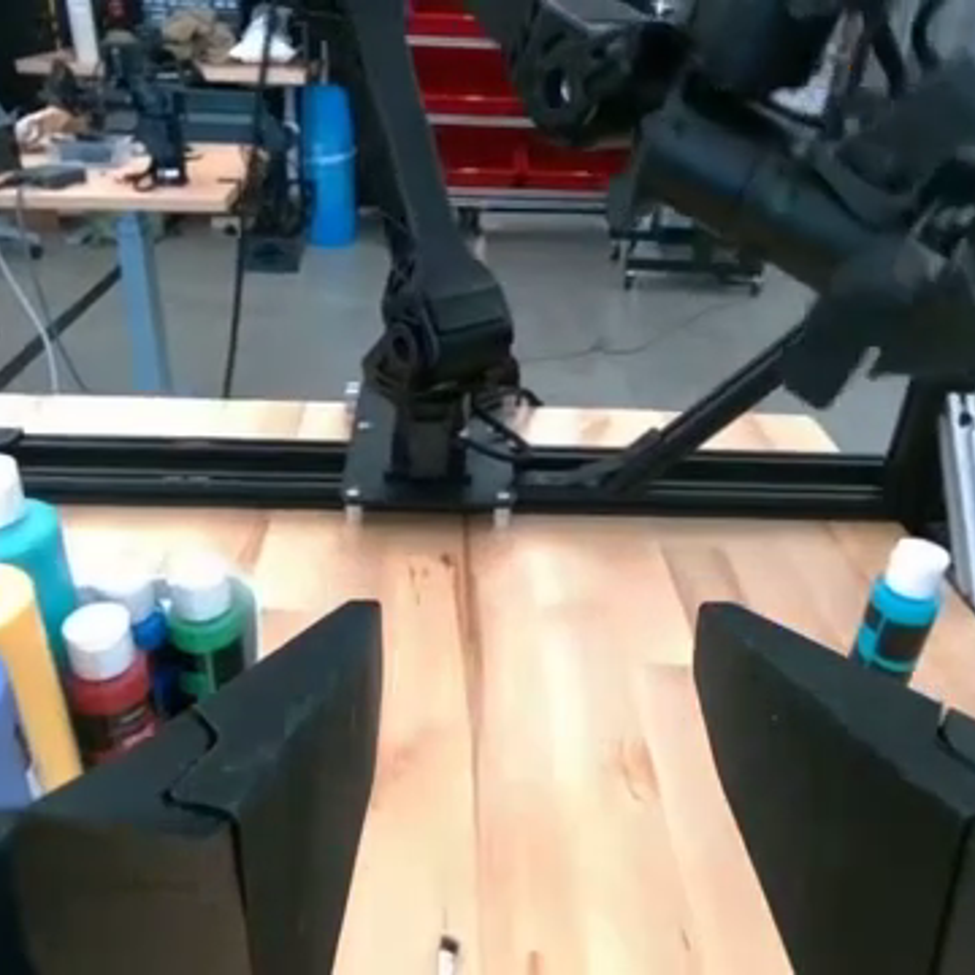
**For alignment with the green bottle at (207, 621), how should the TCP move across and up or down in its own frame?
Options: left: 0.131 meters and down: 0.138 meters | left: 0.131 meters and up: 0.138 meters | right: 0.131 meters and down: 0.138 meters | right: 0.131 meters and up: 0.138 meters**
left: 0.131 meters and down: 0.138 meters

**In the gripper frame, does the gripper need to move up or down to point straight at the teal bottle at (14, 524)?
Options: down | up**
down

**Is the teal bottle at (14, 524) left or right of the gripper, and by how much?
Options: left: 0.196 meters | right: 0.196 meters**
left: 0.196 meters

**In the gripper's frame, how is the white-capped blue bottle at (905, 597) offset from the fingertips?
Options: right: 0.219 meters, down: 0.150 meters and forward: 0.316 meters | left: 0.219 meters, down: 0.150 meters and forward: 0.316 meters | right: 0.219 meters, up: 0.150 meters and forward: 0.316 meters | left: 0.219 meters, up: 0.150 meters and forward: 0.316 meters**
right: 0.219 meters, down: 0.150 meters and forward: 0.316 meters

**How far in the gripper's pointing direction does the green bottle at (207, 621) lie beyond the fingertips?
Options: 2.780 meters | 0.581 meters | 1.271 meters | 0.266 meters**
0.266 meters

